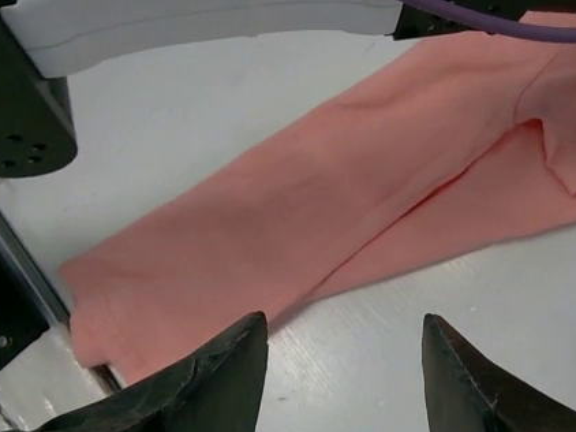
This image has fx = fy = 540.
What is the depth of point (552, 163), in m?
0.44
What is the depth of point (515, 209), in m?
0.44
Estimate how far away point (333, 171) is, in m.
0.48
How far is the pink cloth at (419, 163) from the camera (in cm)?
49.6
